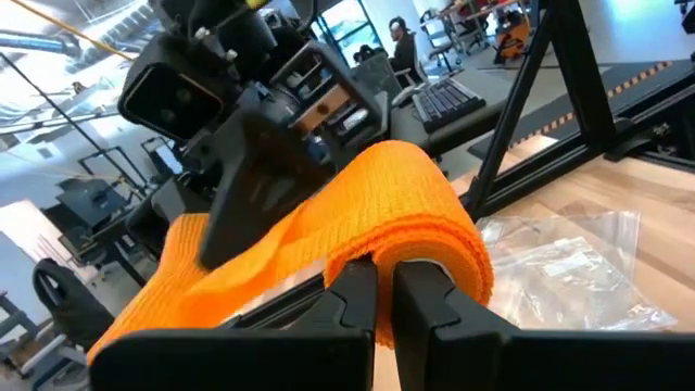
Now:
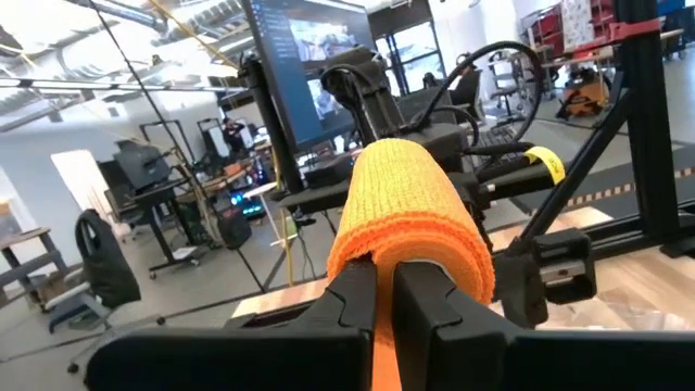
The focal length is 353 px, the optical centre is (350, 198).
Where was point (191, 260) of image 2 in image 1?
hidden
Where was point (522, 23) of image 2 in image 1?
out of view
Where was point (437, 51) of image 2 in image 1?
[368, 23]
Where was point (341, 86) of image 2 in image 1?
moved
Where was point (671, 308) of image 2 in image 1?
[622, 206]
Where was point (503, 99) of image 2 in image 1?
[441, 57]
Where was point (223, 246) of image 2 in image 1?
hidden
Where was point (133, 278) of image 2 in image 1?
[111, 318]
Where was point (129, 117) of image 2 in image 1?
[65, 155]
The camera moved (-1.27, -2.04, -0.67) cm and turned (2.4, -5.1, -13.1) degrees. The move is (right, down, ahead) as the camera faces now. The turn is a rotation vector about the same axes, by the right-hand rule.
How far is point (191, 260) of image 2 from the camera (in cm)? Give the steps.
In image 1: hidden, so can't triangulate
Depth by eye ≈ 406.5 cm
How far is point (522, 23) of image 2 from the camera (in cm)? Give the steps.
In image 1: out of view, so can't triangulate
Depth by eye ≈ 485.8 cm
